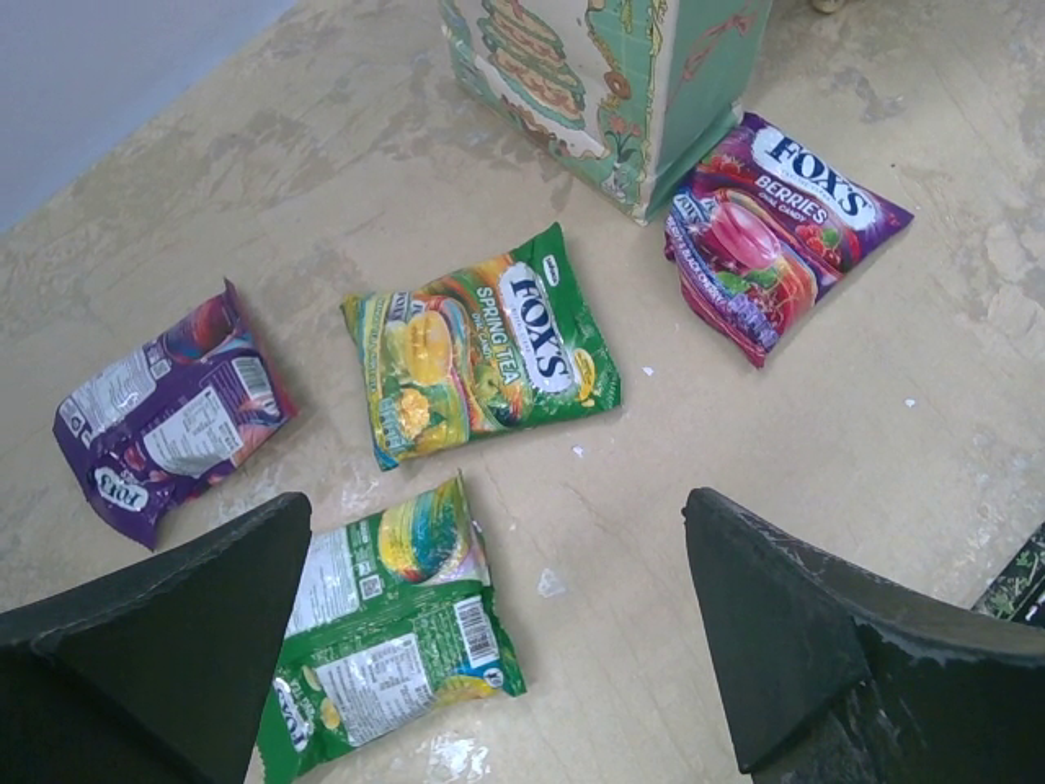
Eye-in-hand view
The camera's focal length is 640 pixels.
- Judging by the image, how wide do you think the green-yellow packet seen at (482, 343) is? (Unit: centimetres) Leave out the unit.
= 15.3
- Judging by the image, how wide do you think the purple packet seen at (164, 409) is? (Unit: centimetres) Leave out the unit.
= 15.1
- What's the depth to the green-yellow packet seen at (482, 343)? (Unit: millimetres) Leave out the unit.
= 410
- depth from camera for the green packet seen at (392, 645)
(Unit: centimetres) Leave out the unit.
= 35.5
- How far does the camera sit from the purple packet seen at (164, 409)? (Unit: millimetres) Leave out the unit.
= 422
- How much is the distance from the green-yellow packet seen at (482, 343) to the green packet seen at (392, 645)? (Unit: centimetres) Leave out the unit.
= 18.8
